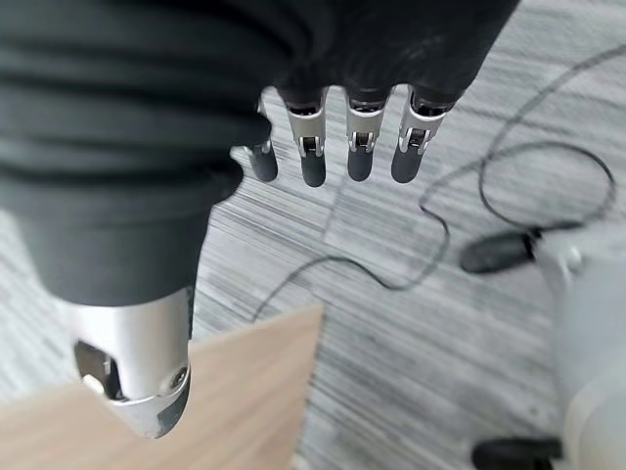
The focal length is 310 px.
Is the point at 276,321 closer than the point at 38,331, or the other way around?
the point at 276,321

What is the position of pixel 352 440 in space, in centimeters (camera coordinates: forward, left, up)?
(63.9, -11.5, -39.0)

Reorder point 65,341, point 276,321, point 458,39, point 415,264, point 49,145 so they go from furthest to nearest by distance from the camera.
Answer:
point 65,341, point 415,264, point 276,321, point 458,39, point 49,145

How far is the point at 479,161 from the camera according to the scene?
533 millimetres

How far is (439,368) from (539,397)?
0.152 meters

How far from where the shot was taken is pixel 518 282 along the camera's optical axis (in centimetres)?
51.2

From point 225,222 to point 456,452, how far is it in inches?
26.42

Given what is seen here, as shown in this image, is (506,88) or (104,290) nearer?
(104,290)

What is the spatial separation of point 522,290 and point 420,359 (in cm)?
21.0

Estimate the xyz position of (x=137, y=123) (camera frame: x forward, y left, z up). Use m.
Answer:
(0.039, 0.020, 0.016)

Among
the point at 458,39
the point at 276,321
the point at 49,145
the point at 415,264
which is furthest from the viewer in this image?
the point at 415,264

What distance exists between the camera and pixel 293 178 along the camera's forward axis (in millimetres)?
689

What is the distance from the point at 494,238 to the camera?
521mm

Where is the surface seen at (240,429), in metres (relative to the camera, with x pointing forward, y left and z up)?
(0.450, 0.082, -0.259)

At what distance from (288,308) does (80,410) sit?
48.9cm

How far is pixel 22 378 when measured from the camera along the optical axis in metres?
1.203

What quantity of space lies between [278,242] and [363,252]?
19.7cm

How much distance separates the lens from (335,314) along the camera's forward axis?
65.0 centimetres

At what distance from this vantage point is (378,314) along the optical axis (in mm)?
613

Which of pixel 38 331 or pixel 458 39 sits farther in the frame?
pixel 38 331

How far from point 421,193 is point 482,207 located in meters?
0.104

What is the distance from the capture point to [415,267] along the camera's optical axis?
0.582 metres

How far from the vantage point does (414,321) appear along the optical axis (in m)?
0.583
